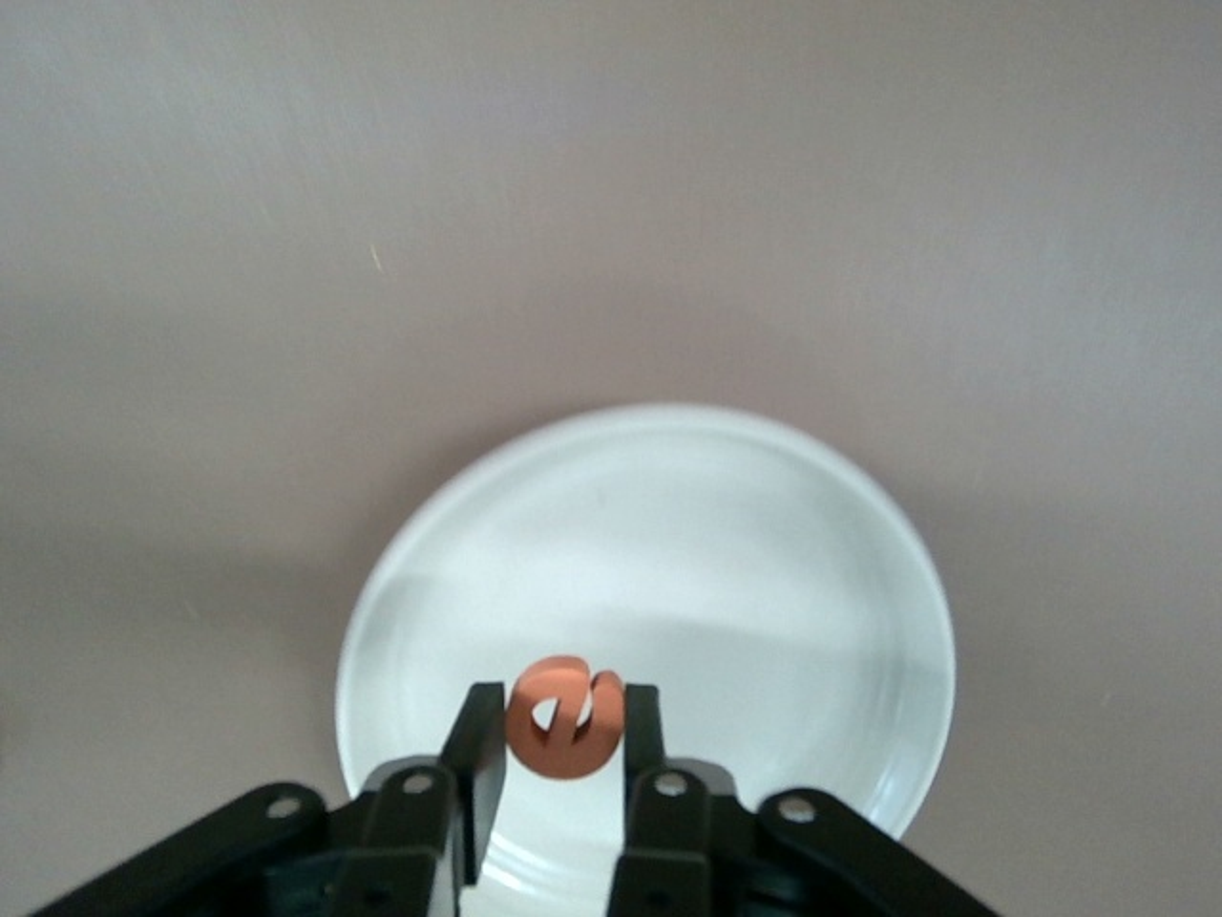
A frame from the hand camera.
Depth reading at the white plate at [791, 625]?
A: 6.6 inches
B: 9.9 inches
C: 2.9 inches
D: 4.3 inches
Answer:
B
